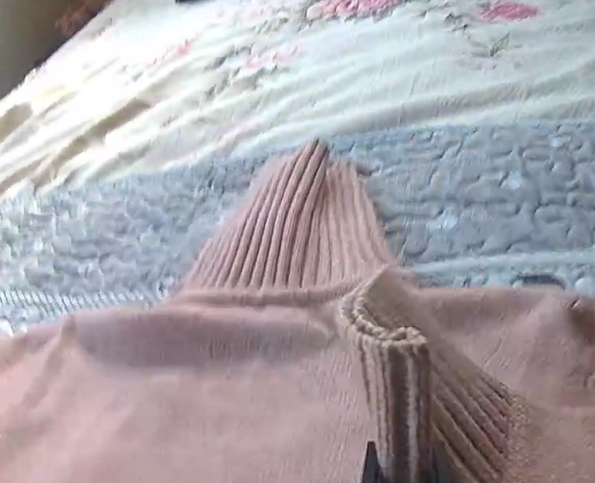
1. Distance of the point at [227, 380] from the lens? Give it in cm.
The point at [227, 380] sits about 24.5 cm away.
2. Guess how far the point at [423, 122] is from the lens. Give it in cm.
Around 39.4 cm.
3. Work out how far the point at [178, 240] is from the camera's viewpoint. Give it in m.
Depth: 0.388 m.
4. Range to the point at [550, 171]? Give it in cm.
I'd estimate 29.2 cm.
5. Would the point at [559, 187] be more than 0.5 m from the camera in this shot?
no
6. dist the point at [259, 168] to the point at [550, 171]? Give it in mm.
Around 240 mm.
